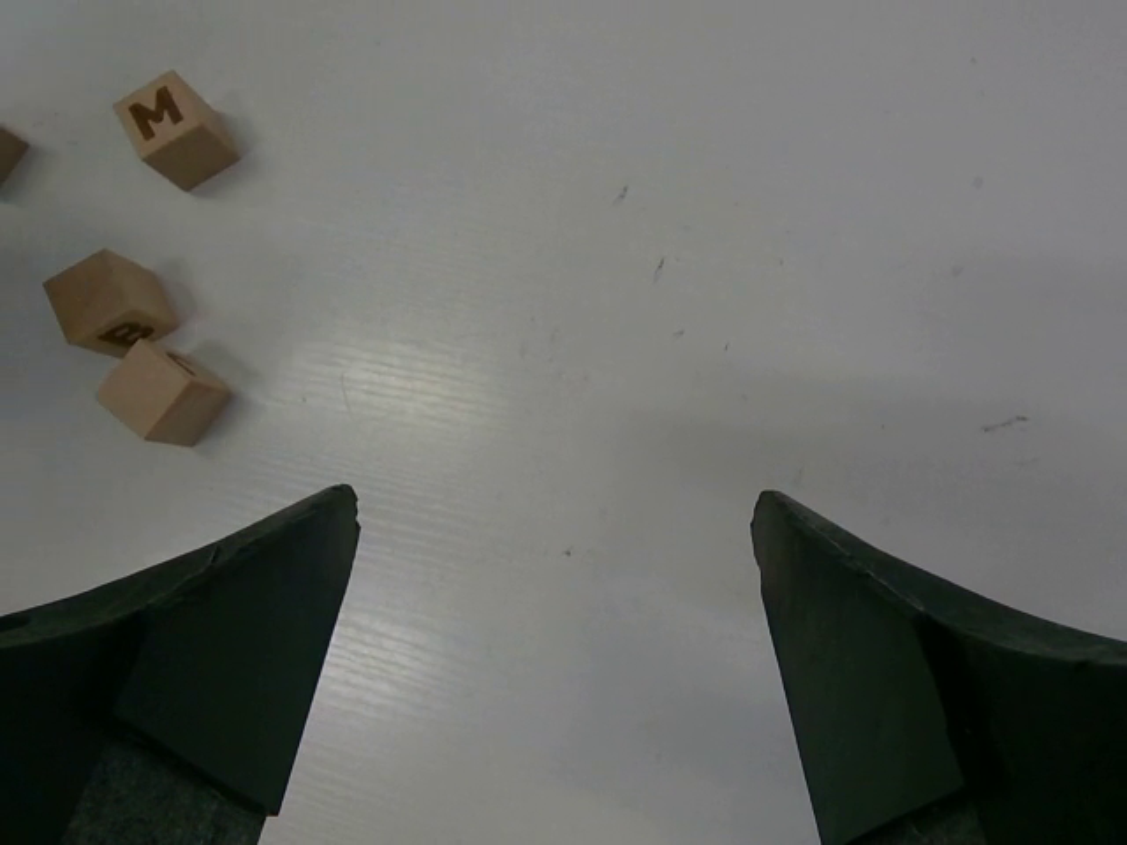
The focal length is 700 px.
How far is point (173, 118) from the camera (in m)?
0.280
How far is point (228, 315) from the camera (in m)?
0.297
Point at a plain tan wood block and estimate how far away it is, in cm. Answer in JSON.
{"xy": [159, 391], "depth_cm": 26.4}
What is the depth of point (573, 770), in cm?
26.3
